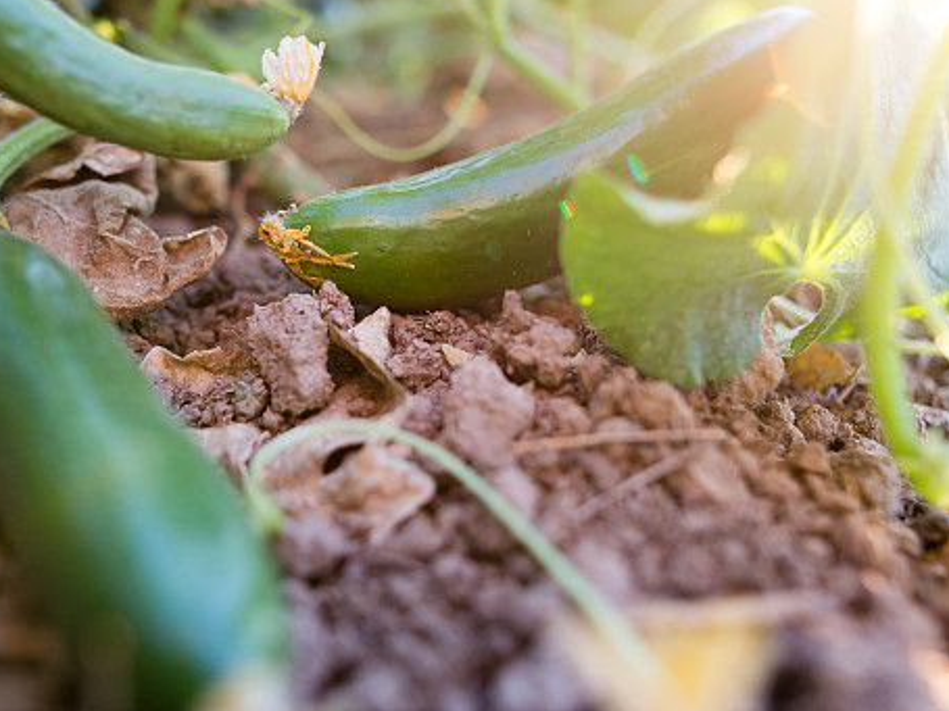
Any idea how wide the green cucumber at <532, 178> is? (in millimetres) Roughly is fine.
Approximately 32mm.
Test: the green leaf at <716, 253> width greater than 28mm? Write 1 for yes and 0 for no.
1
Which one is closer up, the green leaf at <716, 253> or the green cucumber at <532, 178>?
The green leaf.
